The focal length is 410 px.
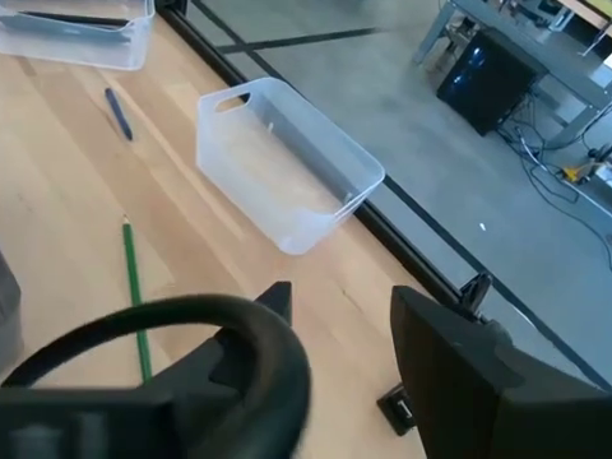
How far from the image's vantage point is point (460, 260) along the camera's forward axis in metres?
1.90

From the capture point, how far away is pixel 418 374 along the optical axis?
92 mm

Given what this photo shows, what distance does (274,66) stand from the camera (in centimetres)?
229.8

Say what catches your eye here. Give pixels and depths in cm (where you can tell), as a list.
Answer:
- blue pen (120, 114): 49.3 cm
- green pencil (134, 296)

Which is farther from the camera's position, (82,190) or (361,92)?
(361,92)

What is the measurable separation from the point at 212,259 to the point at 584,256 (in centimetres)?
250.7

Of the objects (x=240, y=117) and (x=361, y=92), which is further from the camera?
(x=361, y=92)

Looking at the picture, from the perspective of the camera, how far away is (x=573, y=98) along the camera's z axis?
2.82 m

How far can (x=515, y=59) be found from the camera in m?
2.45

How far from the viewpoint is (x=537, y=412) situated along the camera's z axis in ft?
0.17

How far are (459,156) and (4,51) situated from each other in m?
2.36

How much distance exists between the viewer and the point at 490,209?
7.332ft

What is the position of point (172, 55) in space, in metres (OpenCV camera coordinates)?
(-0.196, -0.256, 0.607)

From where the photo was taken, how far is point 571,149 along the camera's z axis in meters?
3.02

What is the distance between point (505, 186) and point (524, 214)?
0.689 ft

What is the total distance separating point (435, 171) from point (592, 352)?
44.51 inches

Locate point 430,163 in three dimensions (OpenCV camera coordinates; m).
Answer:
(0.691, -0.366, 2.297)

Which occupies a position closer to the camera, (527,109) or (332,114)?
(332,114)
